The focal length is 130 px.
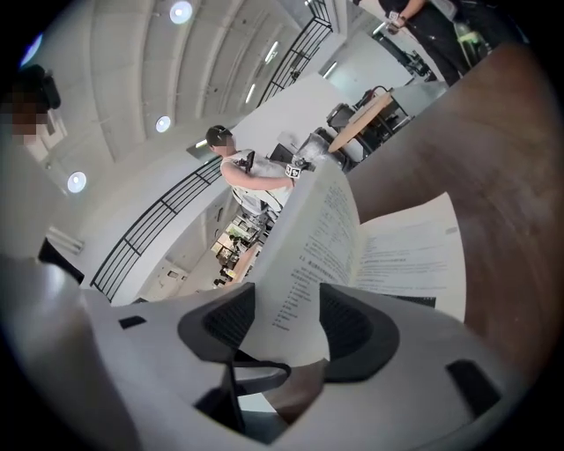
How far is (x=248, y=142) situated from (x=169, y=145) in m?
3.27

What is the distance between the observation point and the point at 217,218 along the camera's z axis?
5.52 meters

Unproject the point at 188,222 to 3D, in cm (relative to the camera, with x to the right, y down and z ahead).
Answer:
(-281.7, 6.8, 340.8)

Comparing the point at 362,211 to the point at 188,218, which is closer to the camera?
the point at 362,211

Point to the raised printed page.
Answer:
[316,256]

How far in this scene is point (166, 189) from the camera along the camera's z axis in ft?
11.20

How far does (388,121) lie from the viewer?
1.62 meters

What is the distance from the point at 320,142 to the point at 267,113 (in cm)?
230.8

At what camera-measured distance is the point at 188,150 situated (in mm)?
4509

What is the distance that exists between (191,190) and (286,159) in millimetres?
3293

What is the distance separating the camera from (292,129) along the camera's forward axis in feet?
11.00

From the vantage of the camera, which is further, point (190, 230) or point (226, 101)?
point (226, 101)

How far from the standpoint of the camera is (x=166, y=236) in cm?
302.0

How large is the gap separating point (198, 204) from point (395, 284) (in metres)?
4.61

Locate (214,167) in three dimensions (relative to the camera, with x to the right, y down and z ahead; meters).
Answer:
(-2.704, -2.039, 4.633)

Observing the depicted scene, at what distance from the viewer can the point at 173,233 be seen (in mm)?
3123

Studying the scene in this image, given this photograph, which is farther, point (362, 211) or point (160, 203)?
point (160, 203)

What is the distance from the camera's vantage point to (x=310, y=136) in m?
2.22
